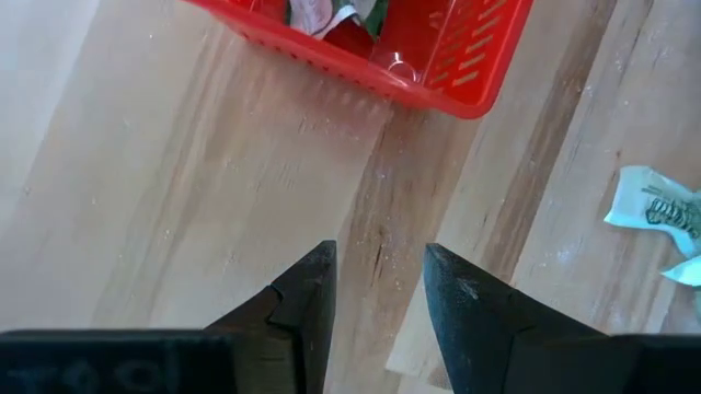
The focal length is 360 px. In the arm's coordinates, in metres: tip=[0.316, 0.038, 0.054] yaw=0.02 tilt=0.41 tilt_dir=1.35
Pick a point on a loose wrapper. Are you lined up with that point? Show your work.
Loose wrapper: pixel (657, 213)
Spot straight below the gripper: (362, 247)
Error right in the picture ~ 0.145 m
Error up in the picture ~ 0.015 m
Picture right, in the arm's axes = (cos(yaw), sin(yaw)) = (cos(0.02), sin(0.02)) = (1.000, 0.020)
Picture up, in the arm's axes = (-sin(yaw), cos(yaw)) = (-0.020, 1.000)
Move = error right * picture right + error up * picture up = 0.145 * (1.000, 0.020) + 0.015 * (-0.020, 1.000) = (0.145, 0.018) m
New position = tip + move = (0.316, 0.038) + (0.145, 0.018) = (0.461, 0.056) m
Length of the move = sqrt(0.145**2 + 0.018**2) = 0.146 m
Lined up (within 0.02 m)? 0.146 >= 0.02, so no
